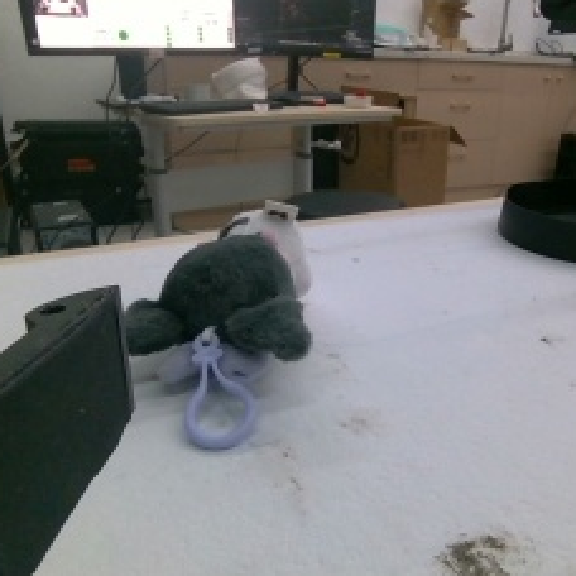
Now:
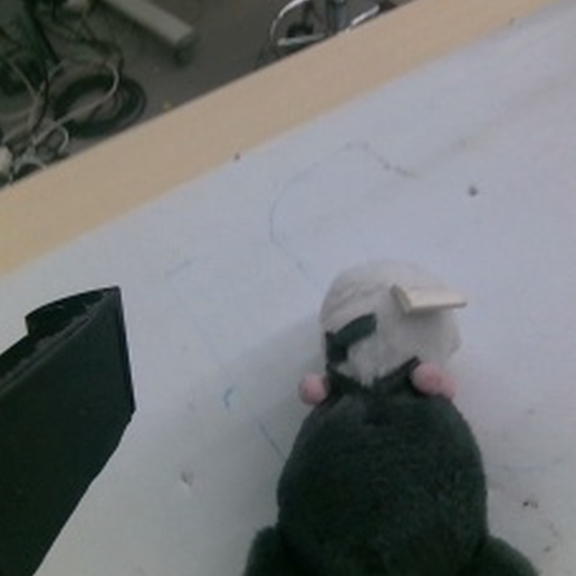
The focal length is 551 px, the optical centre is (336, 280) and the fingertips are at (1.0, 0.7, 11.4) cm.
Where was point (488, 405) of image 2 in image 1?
[324, 323]
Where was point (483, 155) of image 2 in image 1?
[370, 250]
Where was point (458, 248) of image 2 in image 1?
[336, 276]
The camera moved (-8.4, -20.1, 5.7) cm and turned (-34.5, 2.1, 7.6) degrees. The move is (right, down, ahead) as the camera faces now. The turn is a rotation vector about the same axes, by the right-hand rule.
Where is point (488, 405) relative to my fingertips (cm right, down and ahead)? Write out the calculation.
Same point in image 1: (324, 323)
Lens distortion: small
With the camera's turn undone = (324, 323) rotated by (34.5, -2.1, -7.6) degrees = (282, -35)
Disparity in y = -35 − 405 = -440 px
Pixels from centre = -35 − 280 = -315 px
Depth = (focal length × move down − pixels from centre × move ahead) ÷ disparity = (551 × (-20.1) − (-315) × 5.7) ÷ (-440) = (-11075.1 − (-1795.5)) ÷ (-440) = -9279.6 ÷ (-440) = 21.1 cm
Right of the camera = (x − centre x) × depth ÷ focal length = (488 − 336) × 21.1 ÷ 551 = 5.8 cm
Down from the camera = (y − centre y) × depth ÷ focal length = (405 − 280) × 21.1 ÷ 551 = 4.8 cm
Offset = (right, down, depth) − fingertips = (5.8, 4.8, 21.1) − (1.0, 0.7, 11.4) = (4.8, 4.1, 9.7) cm
Would the fingertips close on that exact spot? no
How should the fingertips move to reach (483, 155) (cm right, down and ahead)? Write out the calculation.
Same point in image 1: (370, 250)
Lens distortion: small
With the camera's turn undone = (370, 250) rotated by (34.5, -2.1, -7.6) degrees = (323, -148)
Disparity in y = -148 − 155 = -303 px
Pixels from centre = -148 − 280 = -428 px
Depth = (focal length × move down − pixels from centre × move ahead) ÷ disparity = (551 × (-20.1) − (-428) × 5.7) ÷ (-303) = (-11075.1 − (-2439.6)) ÷ (-303) = -8635.5 ÷ (-303) = 28.5 cm
Right of the camera = (x − centre x) × depth ÷ focal length = (483 − 336) × 28.5 ÷ 551 = 7.6 cm
Down from the camera = (y − centre y) × depth ÷ focal length = (155 − 280) × 28.5 ÷ 551 = -6.5 cm
Offset = (right, down, depth) − fingertips = (7.6, -6.5, 28.5) − (1.0, 0.7, 11.4) = (6.6, -7.2, 17.1) cm
Would the fingertips close on that exact spot? no
